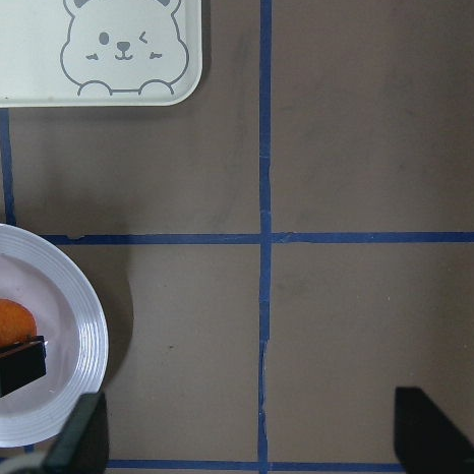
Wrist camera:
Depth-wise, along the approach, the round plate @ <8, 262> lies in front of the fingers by 11.0 inches.
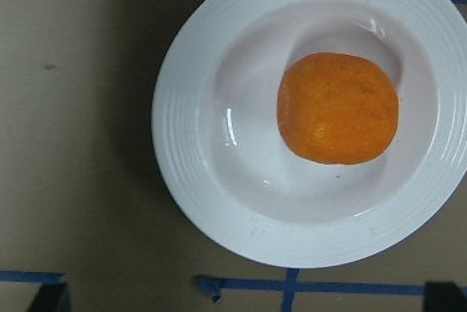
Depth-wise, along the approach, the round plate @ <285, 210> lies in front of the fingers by 10.3 inches.
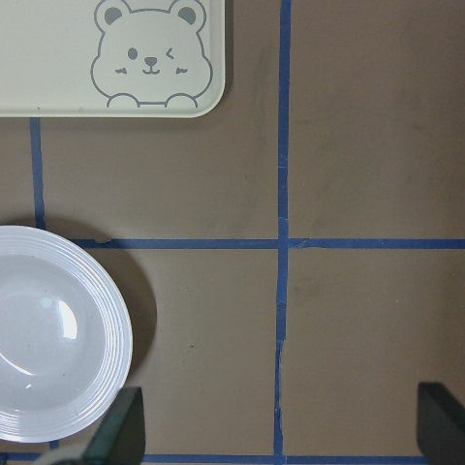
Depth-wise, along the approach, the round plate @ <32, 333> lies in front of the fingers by 11.9 inches.
